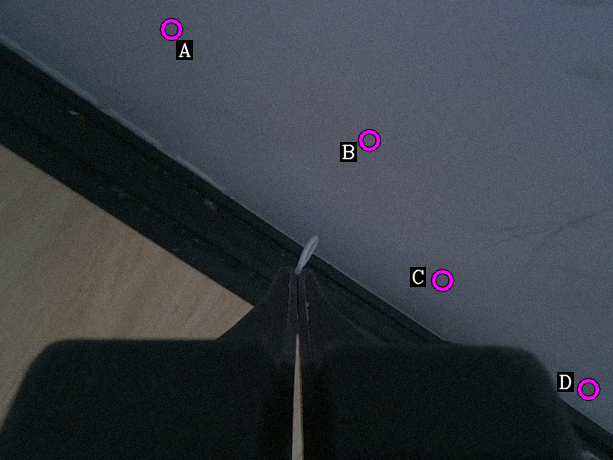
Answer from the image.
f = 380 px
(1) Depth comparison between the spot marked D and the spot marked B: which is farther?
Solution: The spot marked D
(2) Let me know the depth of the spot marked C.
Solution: 32.8 centimetres
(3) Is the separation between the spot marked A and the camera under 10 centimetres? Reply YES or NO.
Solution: NO
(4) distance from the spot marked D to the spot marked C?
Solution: 20.6 centimetres
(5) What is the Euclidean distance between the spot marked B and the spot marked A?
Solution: 14.4 centimetres
